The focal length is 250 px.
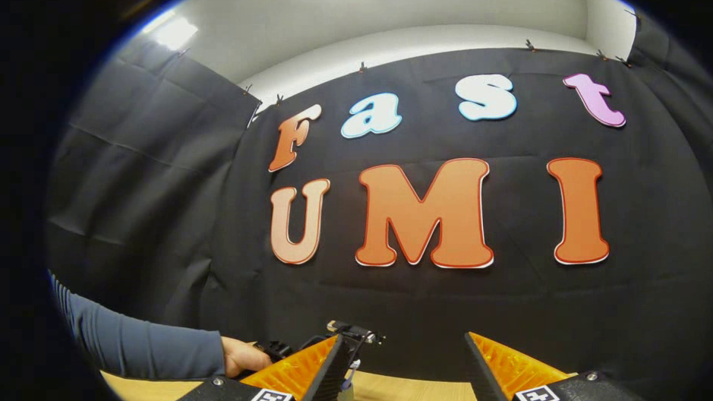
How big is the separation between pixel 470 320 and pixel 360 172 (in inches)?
21.60

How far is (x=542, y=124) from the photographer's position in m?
0.471

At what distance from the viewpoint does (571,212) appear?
385mm

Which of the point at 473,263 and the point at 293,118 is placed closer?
the point at 473,263

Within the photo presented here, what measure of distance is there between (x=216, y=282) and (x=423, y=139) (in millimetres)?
1022

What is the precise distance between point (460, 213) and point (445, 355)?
407mm

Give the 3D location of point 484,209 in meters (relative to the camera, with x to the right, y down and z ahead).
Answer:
(0.289, 0.018, 0.497)

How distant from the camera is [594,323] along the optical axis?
27.8cm

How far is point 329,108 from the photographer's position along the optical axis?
3.054 feet

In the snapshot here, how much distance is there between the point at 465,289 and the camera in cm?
47.5

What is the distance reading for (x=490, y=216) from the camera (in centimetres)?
48.7

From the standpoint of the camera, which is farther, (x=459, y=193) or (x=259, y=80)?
(x=259, y=80)

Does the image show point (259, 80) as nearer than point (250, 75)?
Yes

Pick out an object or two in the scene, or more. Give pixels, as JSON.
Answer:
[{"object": "sleeve", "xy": [140, 347]}]

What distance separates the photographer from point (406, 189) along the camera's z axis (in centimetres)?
61.6

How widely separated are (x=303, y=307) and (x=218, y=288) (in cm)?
46.7

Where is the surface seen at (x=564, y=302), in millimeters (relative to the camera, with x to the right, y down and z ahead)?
(451, 244, 341)

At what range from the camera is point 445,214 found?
1.777 feet
